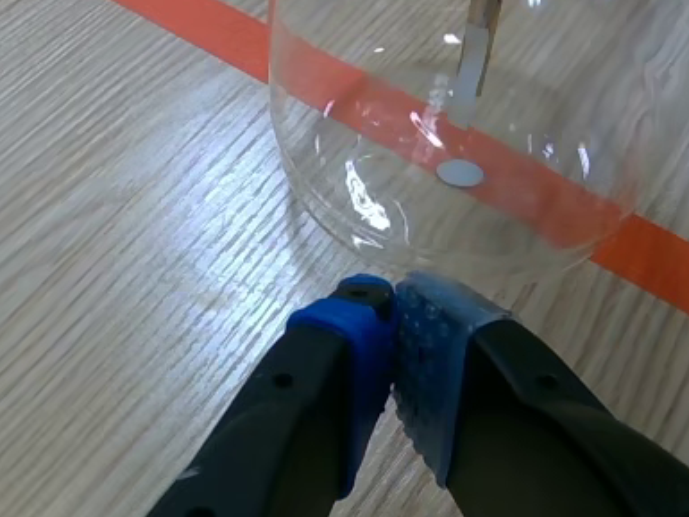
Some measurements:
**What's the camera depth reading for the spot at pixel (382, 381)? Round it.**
~5 in.

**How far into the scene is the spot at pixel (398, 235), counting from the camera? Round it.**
~7 in.

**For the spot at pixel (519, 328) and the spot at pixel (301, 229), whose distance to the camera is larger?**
The spot at pixel (301, 229).

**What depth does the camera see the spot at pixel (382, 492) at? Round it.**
~6 in.

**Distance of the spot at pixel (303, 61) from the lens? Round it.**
~8 in.

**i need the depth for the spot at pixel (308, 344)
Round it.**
~5 in.

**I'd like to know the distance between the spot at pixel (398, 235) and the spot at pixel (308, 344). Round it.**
~3 in.

